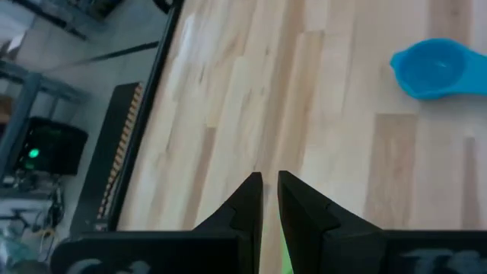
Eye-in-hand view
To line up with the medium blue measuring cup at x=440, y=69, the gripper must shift right.
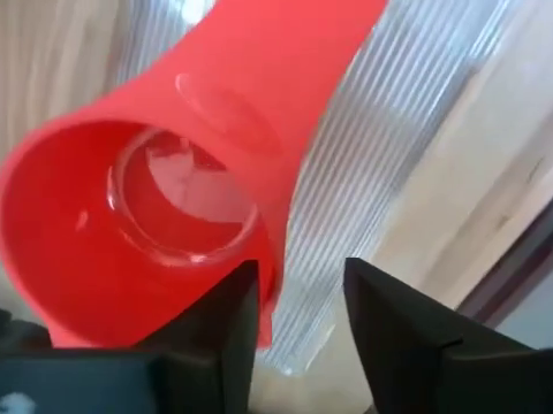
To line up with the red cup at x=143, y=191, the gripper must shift left.
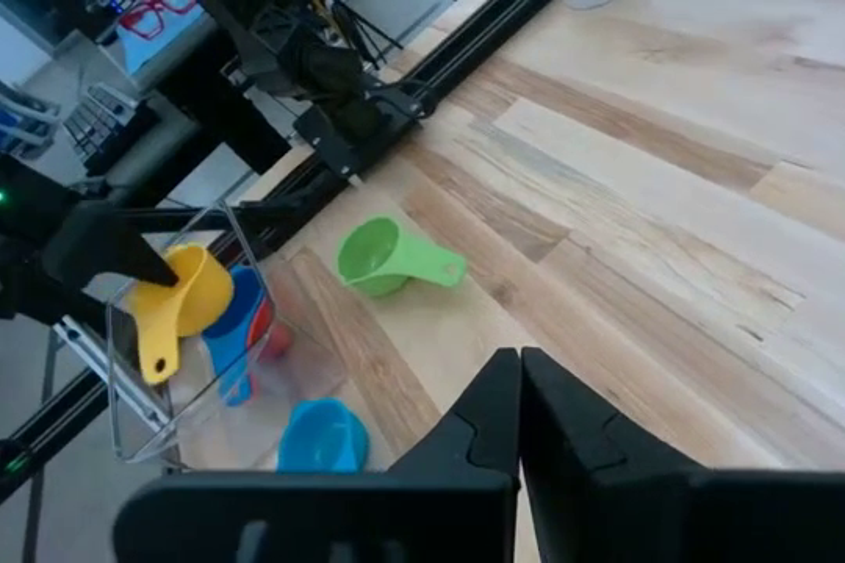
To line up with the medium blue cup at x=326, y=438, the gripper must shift left.
